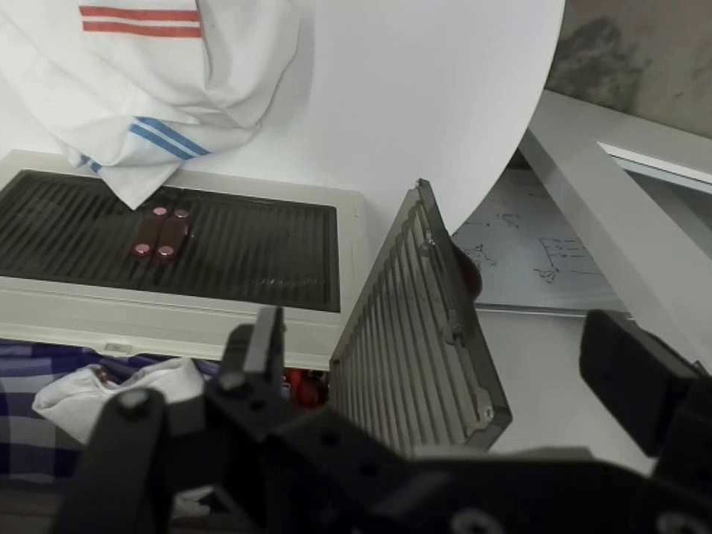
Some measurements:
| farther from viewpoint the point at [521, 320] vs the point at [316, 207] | the point at [521, 320] |
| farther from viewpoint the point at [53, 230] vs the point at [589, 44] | the point at [589, 44] |
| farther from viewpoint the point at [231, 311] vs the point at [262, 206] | the point at [262, 206] |
